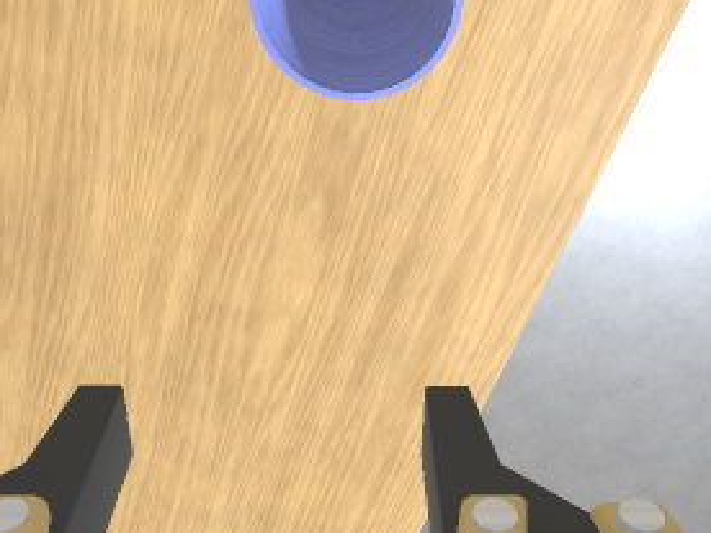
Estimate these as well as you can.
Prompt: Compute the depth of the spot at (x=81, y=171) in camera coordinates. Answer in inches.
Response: approximately 17.4 in

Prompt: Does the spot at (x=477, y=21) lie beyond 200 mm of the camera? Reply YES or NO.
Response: YES

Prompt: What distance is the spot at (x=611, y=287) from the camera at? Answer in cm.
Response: approximately 151.9 cm

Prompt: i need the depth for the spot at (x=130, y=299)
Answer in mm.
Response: approximately 487 mm

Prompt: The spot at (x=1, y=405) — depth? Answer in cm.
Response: approximately 53.1 cm

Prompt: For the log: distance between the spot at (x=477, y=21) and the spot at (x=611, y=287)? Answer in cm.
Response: approximately 120.8 cm

